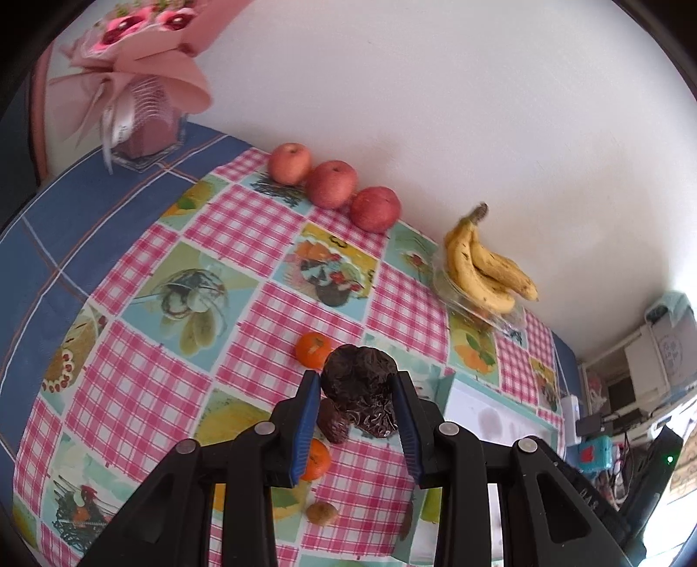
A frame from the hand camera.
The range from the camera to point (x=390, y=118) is 33.2 cm.
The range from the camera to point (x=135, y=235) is 22.6 cm.
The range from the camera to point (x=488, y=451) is 6.6 cm.
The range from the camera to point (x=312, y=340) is 23.8 cm.
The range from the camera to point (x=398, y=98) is 30.4 cm.
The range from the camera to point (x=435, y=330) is 34.5 cm.
